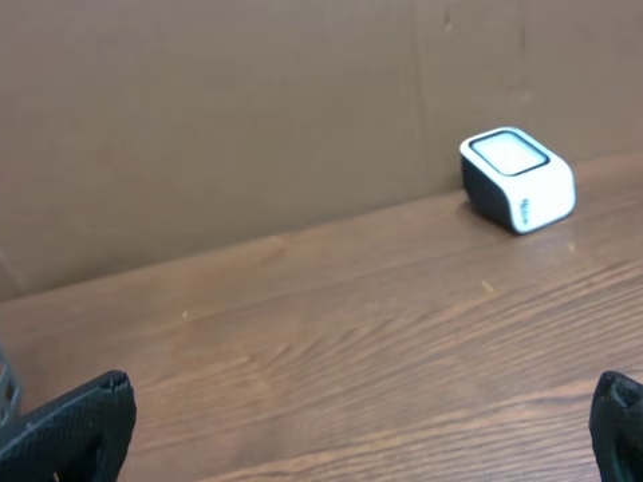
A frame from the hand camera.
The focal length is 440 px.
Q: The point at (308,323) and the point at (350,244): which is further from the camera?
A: point at (350,244)
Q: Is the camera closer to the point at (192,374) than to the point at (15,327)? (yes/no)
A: Yes.
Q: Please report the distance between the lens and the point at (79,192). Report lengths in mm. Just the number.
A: 625
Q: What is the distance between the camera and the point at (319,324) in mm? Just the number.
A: 435
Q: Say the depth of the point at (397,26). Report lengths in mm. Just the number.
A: 540
